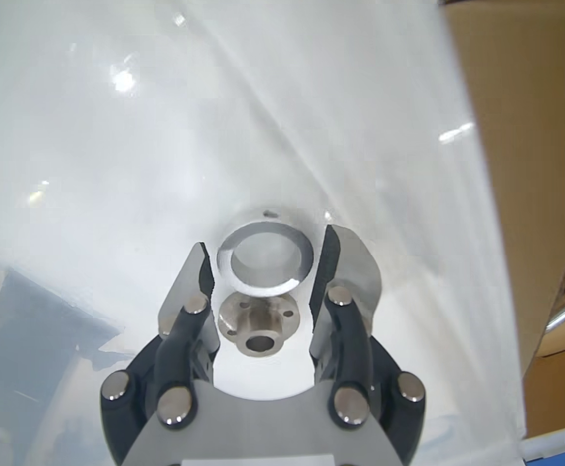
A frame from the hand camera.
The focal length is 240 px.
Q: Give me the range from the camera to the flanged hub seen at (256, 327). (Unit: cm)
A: The flanged hub seen at (256, 327) sits about 15.1 cm away.
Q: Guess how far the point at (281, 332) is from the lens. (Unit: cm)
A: 15.2 cm.
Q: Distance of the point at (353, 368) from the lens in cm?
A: It's about 6.6 cm away.
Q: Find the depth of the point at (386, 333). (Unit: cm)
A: Maybe 19.9 cm.
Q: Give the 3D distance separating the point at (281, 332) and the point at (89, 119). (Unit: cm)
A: Roughly 15.6 cm in a straight line.
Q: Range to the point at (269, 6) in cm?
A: Somewhere near 7.7 cm.
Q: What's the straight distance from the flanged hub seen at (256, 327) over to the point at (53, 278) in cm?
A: That's roughly 16.4 cm.
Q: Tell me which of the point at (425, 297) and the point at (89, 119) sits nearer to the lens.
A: The point at (89, 119), I think.
